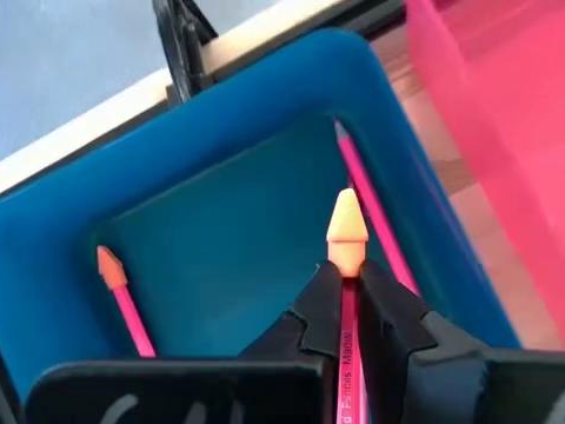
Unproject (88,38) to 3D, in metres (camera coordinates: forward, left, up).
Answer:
(1.218, 0.589, 0.532)

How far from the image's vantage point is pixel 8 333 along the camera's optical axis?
0.552 ft

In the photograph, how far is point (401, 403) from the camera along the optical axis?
0.201ft

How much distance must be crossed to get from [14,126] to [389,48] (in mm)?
1390

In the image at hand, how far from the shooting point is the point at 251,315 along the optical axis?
21.2cm

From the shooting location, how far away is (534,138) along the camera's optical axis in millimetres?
188

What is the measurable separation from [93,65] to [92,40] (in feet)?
0.254

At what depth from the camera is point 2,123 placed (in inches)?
49.87

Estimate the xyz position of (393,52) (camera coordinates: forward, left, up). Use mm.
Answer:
(203, -61, 87)

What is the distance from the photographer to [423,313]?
72 mm

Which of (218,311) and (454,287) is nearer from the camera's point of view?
(454,287)

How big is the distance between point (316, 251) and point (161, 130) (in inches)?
3.85

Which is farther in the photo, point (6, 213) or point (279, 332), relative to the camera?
point (6, 213)

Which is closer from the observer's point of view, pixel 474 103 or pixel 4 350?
pixel 4 350

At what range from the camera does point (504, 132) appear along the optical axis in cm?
19.1

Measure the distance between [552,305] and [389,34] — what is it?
168mm

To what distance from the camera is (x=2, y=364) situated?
0.721 feet
